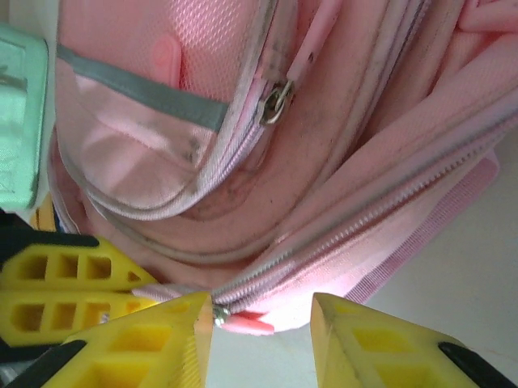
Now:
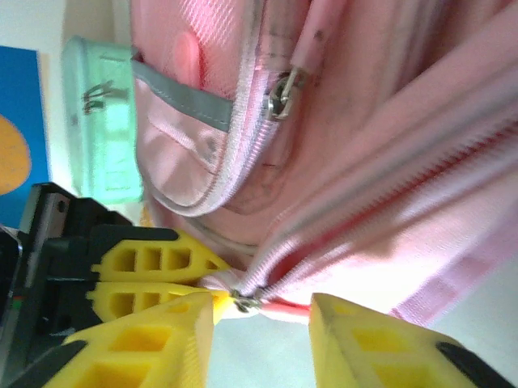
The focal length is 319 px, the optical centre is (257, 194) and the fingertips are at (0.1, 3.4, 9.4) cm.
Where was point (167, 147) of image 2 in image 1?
[122, 148]
